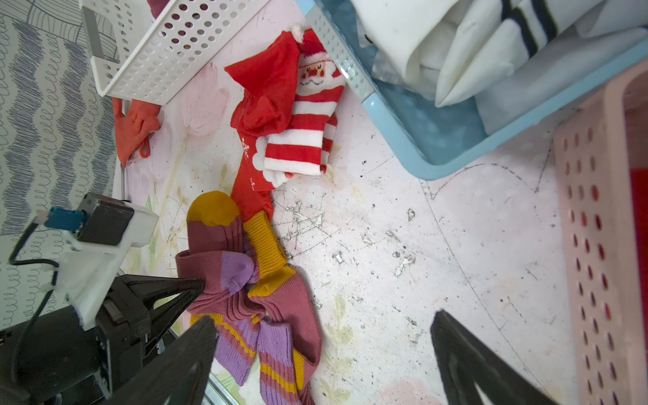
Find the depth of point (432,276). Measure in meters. 0.209m
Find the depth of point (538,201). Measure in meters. 0.173m
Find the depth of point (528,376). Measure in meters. 0.180m
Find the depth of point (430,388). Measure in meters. 0.214m
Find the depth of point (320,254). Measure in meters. 0.264m
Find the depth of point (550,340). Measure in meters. 0.173m
